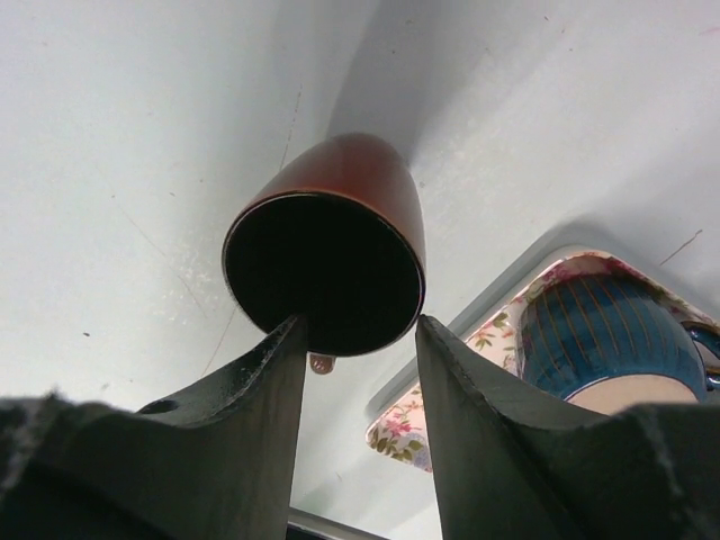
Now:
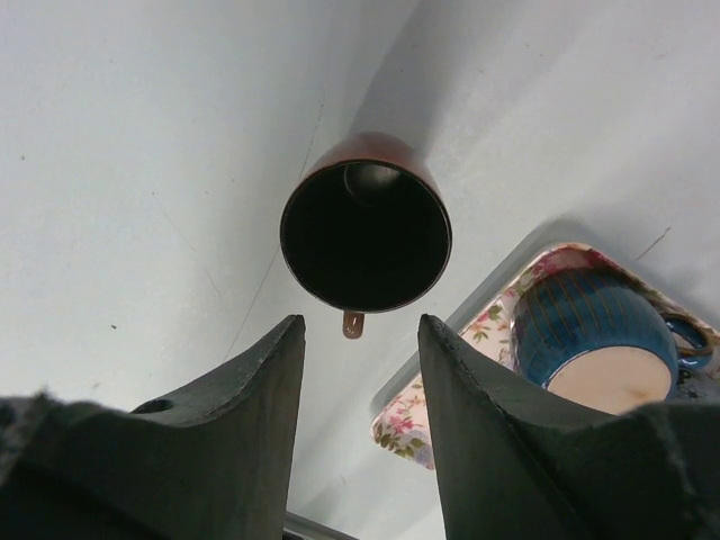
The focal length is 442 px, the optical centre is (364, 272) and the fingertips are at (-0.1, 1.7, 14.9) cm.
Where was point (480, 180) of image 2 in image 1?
[486, 178]
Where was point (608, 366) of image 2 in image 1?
[629, 395]
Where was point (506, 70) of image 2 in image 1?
[518, 49]
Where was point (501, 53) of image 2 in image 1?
[512, 28]
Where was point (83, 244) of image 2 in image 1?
[42, 250]
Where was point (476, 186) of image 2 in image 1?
[481, 185]
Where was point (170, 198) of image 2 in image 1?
[132, 201]
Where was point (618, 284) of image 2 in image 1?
[638, 293]
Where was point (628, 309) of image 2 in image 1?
[651, 328]
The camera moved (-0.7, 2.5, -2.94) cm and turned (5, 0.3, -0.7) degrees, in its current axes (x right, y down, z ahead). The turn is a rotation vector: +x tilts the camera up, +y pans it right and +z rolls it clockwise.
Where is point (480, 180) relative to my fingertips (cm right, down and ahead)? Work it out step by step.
Same point in image 1: (486, 178)
Lens distortion: small
Without the rotation = (486, 178) rotated by (-5, -0.3, 0.7) degrees = (483, 219)
Parallax in y = 219 - 180 = 39 px
Pixels from centre = 219 - 272 = -53 px
Depth = (focal length * move down - pixels from centre * move ahead) / parallax = (442 * 2.5 - (-53) * (-2.94)) / 39 = (1105 - 155.82) / 39 = 949.18 / 39 = 24.3 cm
Right of the camera = (x - centre x) * depth / focal length = (480 - 364) * 24.3 / 442 = 6.4 cm
Down from the camera = (y - centre y) * depth / focal length = (180 - 272) * 24.3 / 442 = -5.1 cm
Offset = (right, down, depth) - fingertips = (6.4, -5.1, 24.3) - (-0.1, 1.7, 14.9) = (6.5, -6.8, 9.4) cm
Would the fingertips close on that exact spot? no
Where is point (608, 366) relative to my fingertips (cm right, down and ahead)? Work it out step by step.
Same point in image 1: (629, 395)
Lens distortion: small
Without the rotation = (629, 395) rotated by (-5, -0.3, 0.7) degrees = (632, 441)
Parallax in y = 441 - 366 = 75 px
Pixels from centre = 441 - 272 = 169 px
Depth = (focal length * move down - pixels from centre * move ahead) / parallax = (442 * 2.5 - 169 * (-2.94)) / 75 = (1105 - (-496.86)) / 75 = 1601.86 / 75 = 21.4 cm
Right of the camera: about 12.0 cm
Down from the camera: about 4.6 cm
Offset = (right, down, depth) - fingertips = (12.0, 4.6, 21.4) - (-0.1, 1.7, 14.9) = (12.1, 2.9, 6.5) cm
Would the fingertips close on that exact spot? no
